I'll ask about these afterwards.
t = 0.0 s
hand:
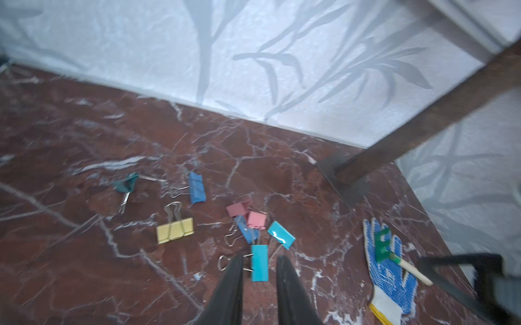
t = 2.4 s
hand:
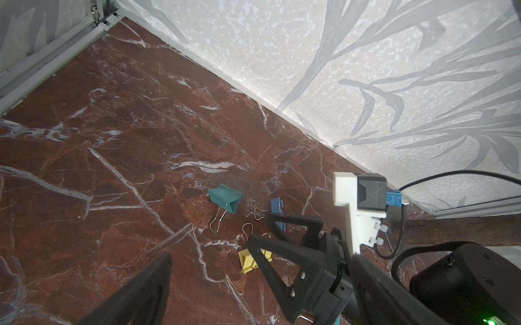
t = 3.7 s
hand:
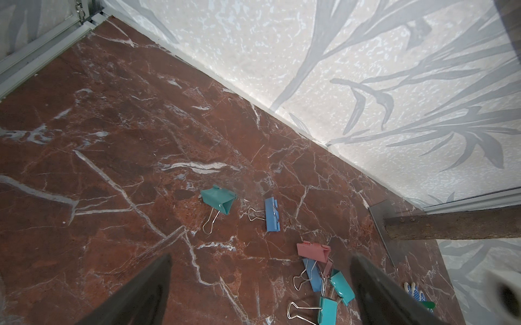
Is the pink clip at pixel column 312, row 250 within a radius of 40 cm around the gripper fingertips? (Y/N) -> Y
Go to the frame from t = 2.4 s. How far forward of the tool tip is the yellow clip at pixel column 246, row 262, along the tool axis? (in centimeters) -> 10.8 cm
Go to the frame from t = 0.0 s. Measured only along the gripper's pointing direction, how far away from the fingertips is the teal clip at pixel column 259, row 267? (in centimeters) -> 13.2 cm
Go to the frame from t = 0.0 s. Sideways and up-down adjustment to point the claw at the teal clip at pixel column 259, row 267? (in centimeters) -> 0.0 cm left / 19.2 cm down
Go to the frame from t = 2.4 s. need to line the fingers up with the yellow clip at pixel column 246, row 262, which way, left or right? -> left
